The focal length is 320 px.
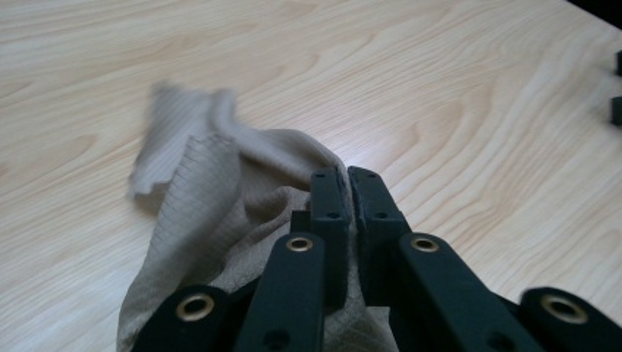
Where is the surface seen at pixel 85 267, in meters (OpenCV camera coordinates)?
(-0.104, 0.042, 0.146)

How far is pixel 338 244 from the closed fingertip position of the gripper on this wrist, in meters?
0.035

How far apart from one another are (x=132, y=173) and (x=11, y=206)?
5.6cm

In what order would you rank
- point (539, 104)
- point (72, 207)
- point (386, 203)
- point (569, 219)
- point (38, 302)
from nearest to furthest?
point (386, 203) → point (38, 302) → point (72, 207) → point (569, 219) → point (539, 104)

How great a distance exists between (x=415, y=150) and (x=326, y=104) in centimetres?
6.9

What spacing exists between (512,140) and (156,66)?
26.3 centimetres

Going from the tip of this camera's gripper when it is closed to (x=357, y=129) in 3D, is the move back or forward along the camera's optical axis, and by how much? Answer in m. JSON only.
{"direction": "forward", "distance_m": 0.104}

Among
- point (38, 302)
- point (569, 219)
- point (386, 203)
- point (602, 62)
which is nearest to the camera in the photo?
point (386, 203)

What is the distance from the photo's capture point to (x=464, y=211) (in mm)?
190

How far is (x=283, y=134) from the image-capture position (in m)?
0.186

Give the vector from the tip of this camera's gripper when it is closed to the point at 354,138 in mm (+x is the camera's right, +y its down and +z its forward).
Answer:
(19, -33, 99)

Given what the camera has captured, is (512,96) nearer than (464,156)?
No

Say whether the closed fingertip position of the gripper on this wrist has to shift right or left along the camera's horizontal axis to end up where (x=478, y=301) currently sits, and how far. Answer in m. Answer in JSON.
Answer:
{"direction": "right", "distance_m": 0.019}

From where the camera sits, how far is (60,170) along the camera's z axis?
6.73 inches

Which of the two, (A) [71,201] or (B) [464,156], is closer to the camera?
(A) [71,201]

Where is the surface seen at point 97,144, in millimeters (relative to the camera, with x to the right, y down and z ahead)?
(-124, -19, 183)

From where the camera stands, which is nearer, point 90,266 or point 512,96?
point 90,266

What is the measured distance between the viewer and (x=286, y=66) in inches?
9.63

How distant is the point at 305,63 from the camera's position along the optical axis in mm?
250

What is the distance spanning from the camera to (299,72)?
0.243 metres

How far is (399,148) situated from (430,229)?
59 mm

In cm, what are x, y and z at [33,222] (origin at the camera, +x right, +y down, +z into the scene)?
(-13.6, 2.2, 15.4)

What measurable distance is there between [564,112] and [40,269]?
363 millimetres

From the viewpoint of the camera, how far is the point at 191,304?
0.193 ft

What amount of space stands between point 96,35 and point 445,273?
0.930 ft

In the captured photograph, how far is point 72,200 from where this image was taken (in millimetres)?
163

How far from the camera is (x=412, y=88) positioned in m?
0.250
